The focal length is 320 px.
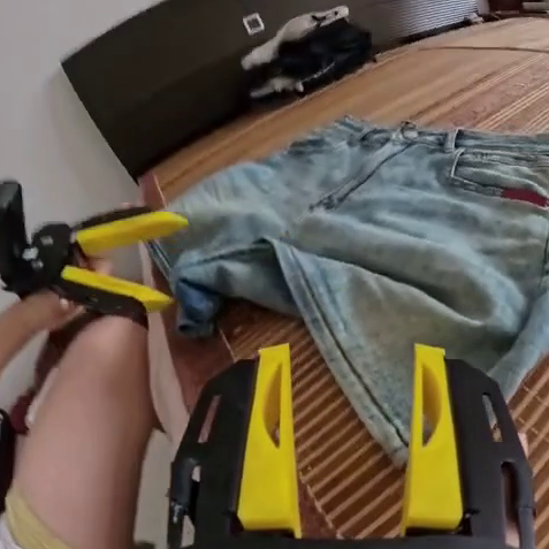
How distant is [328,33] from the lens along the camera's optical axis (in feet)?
5.35

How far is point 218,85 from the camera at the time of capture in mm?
2308

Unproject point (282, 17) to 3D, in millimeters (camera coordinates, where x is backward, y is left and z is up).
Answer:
(-2198, 45, 2058)

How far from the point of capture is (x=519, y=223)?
18.11 inches

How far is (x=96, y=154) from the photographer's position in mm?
2412

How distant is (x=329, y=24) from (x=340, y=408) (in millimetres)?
2054

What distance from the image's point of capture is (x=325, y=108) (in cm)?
131.5

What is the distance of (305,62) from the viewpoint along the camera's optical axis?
1685 mm

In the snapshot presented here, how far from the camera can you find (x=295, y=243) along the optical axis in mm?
700

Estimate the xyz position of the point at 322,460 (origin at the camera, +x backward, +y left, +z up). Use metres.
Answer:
(-0.386, -0.056, -0.248)

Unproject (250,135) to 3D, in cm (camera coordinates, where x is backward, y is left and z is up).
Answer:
(-146.9, 13.0, 64.7)

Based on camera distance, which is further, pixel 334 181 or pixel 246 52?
pixel 246 52

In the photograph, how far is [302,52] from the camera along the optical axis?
1.68m

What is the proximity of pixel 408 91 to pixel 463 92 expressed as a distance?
23.9 cm

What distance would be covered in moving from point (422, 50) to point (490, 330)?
6.531ft

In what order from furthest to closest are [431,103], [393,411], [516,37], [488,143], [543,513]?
[516,37], [431,103], [488,143], [393,411], [543,513]

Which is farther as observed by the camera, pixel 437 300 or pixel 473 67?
pixel 473 67

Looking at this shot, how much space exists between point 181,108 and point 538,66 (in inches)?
90.45

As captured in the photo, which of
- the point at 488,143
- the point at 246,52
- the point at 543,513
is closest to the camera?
the point at 543,513

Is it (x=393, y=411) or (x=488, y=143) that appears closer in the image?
(x=393, y=411)

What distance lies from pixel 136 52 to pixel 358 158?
2262mm

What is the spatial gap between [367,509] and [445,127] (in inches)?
37.24

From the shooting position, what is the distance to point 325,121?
1.18 m
